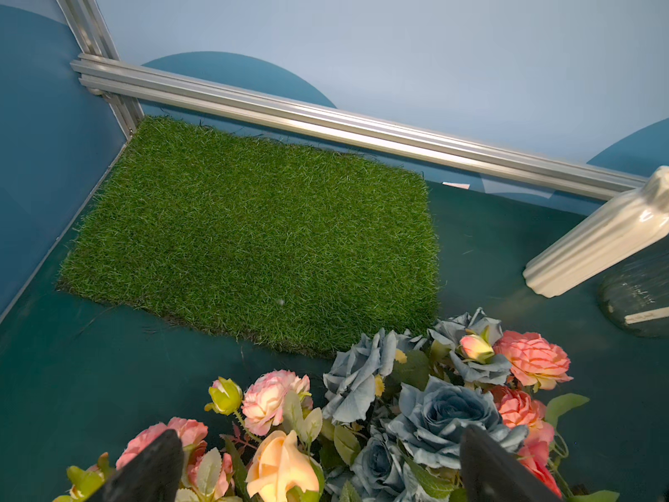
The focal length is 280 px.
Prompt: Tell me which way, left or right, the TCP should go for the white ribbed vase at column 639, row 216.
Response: right

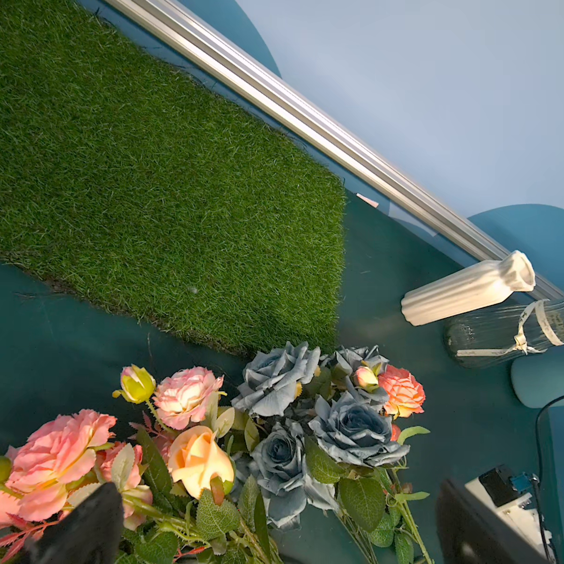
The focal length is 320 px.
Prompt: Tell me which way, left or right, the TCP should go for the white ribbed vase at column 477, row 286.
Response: right

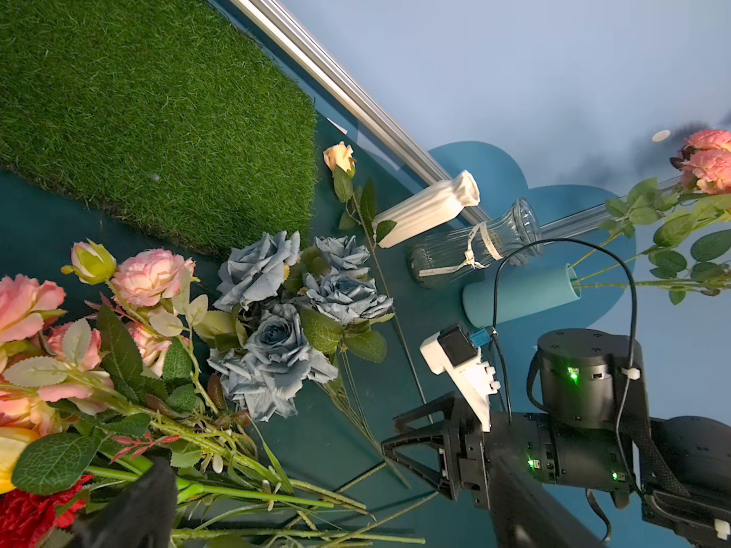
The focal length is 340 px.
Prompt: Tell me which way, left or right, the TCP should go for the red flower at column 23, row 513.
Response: left

